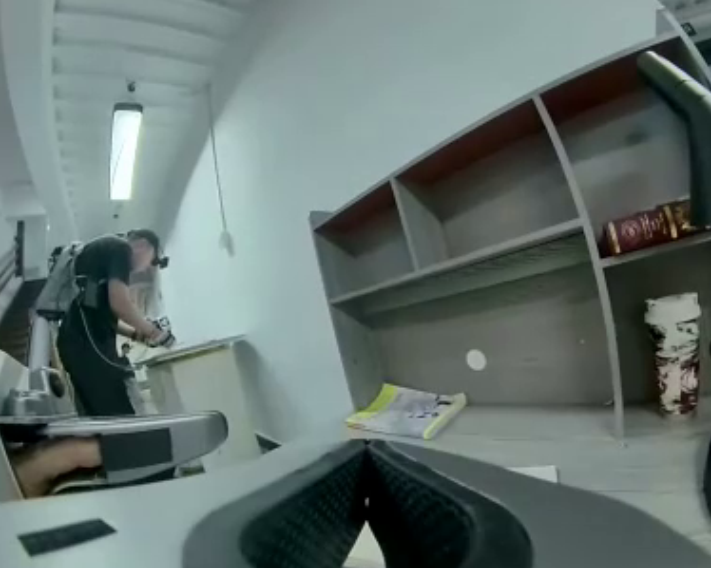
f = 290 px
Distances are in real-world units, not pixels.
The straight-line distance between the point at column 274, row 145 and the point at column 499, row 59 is 934 millimeters.
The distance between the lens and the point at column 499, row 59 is 500 millimeters.
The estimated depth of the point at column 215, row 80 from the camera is 1623 millimeters.
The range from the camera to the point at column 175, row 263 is 2676 millimeters.
